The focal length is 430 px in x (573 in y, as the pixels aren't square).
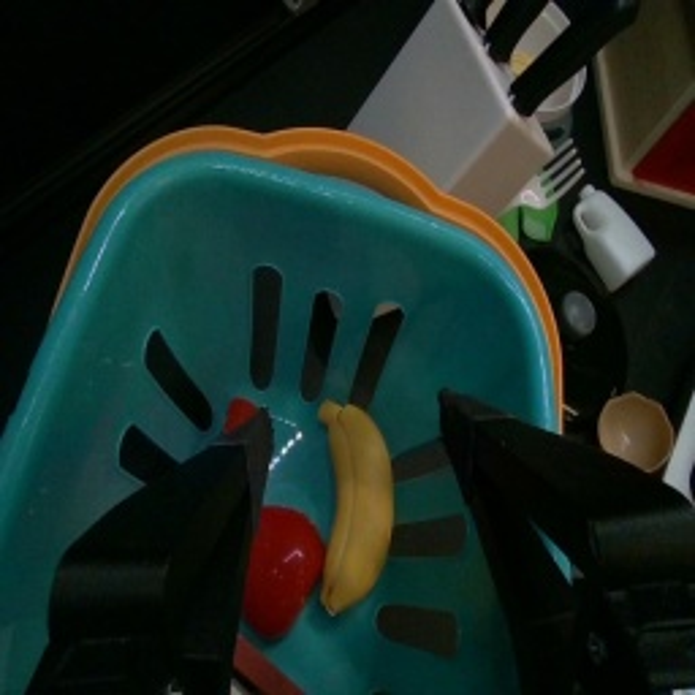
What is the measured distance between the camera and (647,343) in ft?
1.104

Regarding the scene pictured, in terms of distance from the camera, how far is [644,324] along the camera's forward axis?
0.341 metres

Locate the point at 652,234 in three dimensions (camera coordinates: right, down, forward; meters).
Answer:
(0.267, -0.076, 0.370)

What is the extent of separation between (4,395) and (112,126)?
6.85 inches

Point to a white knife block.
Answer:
[460,96]

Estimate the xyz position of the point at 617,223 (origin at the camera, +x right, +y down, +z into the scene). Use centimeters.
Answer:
(21.3, -7.5, 33.4)

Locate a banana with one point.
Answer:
[354, 509]

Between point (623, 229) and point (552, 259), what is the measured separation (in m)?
0.058

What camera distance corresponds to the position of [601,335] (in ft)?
1.060

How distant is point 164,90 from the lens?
0.356 meters

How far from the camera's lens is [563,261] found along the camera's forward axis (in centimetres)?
33.7

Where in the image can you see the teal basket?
[164,302]

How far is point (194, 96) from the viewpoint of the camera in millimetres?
365

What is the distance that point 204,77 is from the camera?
0.368m

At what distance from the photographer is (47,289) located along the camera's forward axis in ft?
1.015
